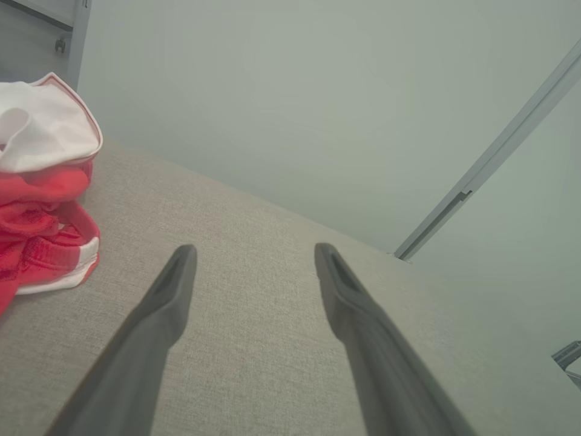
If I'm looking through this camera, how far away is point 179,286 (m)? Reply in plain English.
The estimated depth of point 179,286 from the camera is 0.083 m.
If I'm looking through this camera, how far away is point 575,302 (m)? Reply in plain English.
The estimated depth of point 575,302 from the camera is 1.084 m.
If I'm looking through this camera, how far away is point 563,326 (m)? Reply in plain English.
The estimated depth of point 563,326 from the camera is 1.156 m.
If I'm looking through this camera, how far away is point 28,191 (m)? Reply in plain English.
The estimated depth of point 28,191 from the camera is 0.156 m.
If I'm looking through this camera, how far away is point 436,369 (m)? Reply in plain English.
The estimated depth of point 436,369 from the camera is 0.335 m.
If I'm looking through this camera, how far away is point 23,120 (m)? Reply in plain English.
The estimated depth of point 23,120 from the camera is 0.168 m.
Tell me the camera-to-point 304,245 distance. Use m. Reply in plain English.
The range from the camera to point 304,245 is 0.398 m.
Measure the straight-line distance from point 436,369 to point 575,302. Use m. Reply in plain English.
The actual distance between point 436,369 and point 575,302 is close to 1.122 m.
